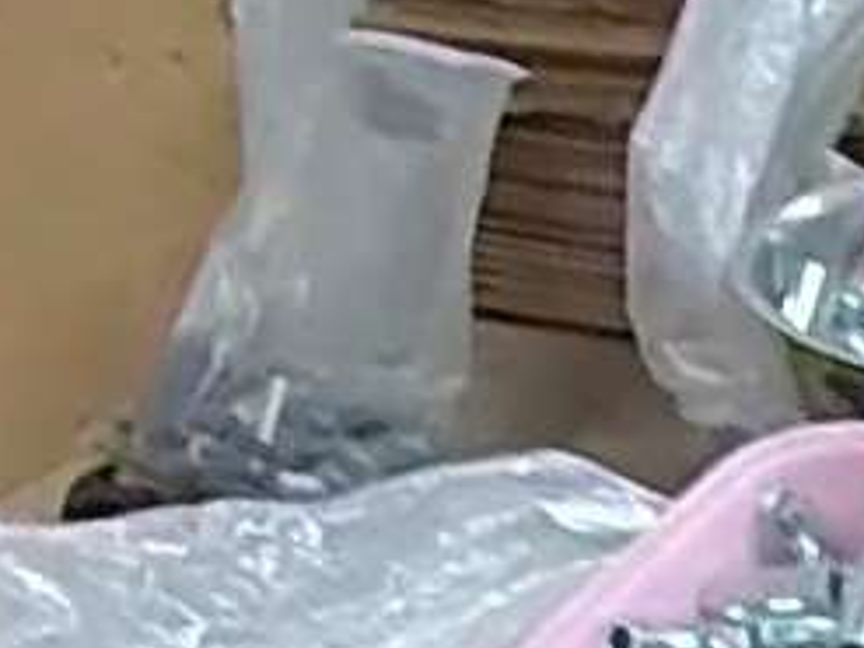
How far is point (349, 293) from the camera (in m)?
1.078
